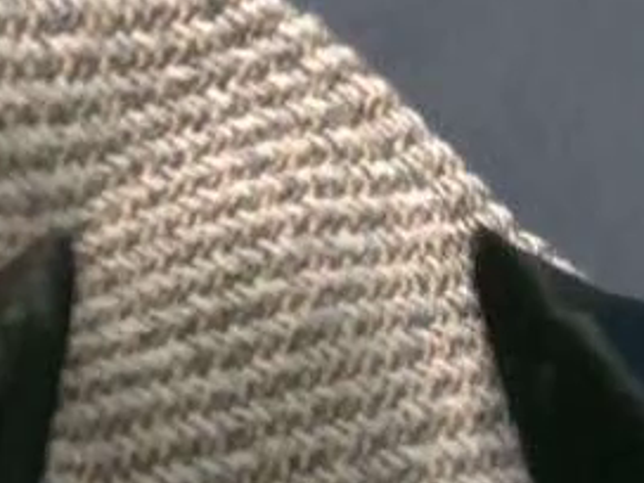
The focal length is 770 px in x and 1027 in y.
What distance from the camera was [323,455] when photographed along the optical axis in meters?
0.139

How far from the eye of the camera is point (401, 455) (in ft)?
0.467

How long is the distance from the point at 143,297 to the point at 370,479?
0.157ft

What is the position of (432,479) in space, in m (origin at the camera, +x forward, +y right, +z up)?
(0.143, 0.020, -0.033)

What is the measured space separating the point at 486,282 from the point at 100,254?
68 mm

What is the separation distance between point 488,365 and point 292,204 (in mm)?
43

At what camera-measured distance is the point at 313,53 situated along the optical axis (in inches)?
5.84

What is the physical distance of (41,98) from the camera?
12.7 centimetres

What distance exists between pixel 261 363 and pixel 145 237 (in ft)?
0.087

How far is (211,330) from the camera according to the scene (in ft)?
0.440

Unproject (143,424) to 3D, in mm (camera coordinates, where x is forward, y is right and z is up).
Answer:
(130, -31, -24)

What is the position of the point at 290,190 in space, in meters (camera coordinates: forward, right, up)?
(0.140, -0.006, 0.007)

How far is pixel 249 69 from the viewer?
143 mm

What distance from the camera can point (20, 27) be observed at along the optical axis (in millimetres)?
126

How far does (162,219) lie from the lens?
13.5 centimetres

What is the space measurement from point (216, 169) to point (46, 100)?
3.1cm

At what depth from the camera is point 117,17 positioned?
0.437ft
